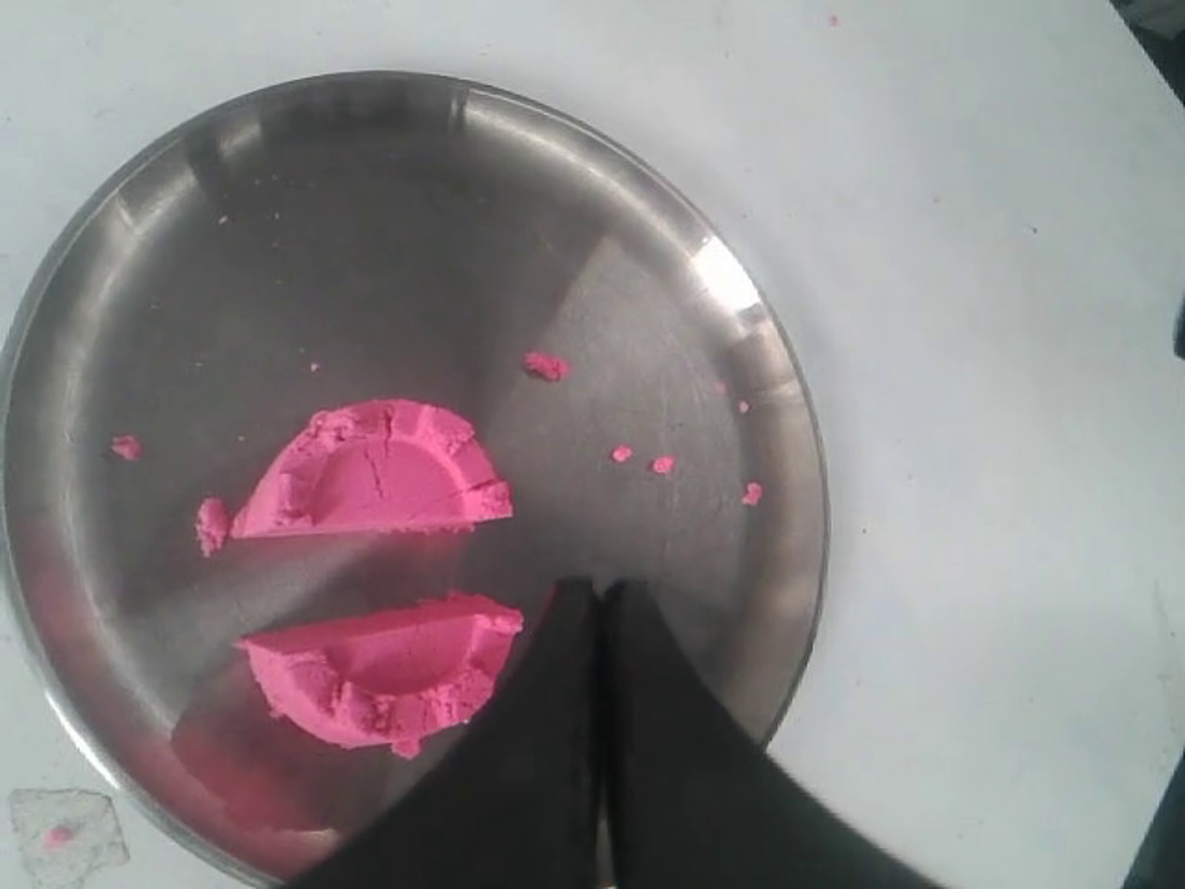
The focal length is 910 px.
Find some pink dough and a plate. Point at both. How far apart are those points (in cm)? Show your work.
Pink dough: at (393, 676), depth ≈ 23.5 cm
Plate: at (343, 239), depth ≈ 29.6 cm
Difference across the image ≈ 12.6 cm
Depth difference = 29.6 − 23.5 = 6.1 cm
Straight-line distance = √(difference across the image² + depth difference²) = √(12.6² + 6.1²) = 14.0 cm
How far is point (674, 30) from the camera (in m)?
0.40
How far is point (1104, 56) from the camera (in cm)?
56.3
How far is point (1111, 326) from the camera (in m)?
0.47
